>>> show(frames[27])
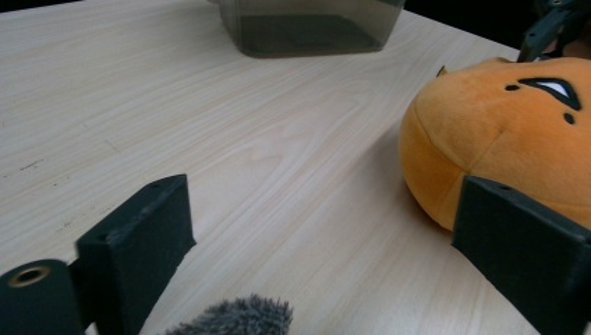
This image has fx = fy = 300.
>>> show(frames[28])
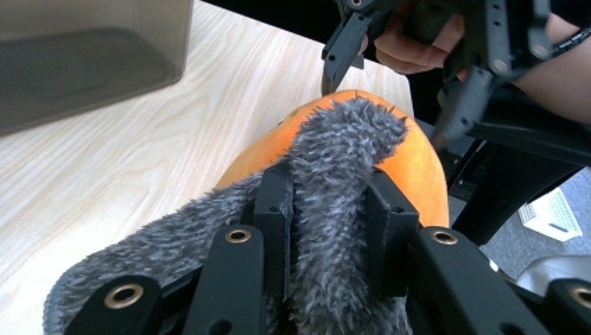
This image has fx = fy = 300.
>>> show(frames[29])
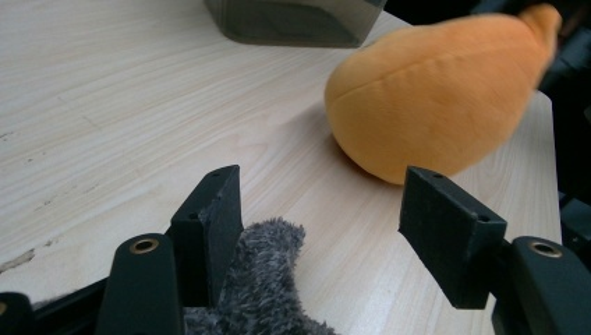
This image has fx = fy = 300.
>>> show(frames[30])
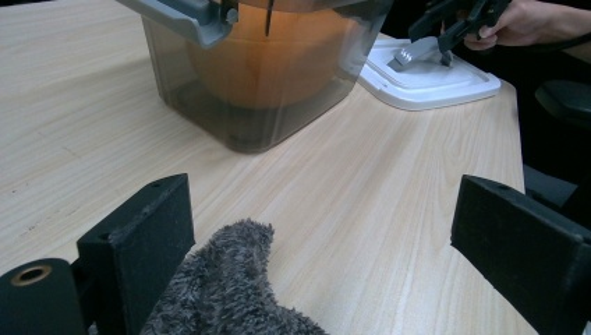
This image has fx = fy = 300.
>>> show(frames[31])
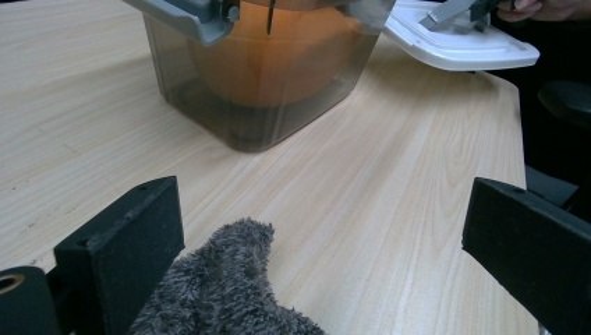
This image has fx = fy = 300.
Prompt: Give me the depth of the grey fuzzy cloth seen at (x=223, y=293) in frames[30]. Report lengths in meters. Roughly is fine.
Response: 0.13

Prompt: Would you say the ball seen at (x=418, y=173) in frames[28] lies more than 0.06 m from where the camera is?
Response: yes

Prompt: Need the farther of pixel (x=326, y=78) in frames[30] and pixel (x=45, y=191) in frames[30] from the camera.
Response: pixel (x=326, y=78) in frames[30]

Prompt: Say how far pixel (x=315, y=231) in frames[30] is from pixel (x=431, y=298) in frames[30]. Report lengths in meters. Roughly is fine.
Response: 0.08

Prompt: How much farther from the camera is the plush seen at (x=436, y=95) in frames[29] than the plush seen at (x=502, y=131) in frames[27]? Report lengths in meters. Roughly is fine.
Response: 0.04

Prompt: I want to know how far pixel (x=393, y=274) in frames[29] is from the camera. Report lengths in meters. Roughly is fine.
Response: 0.19

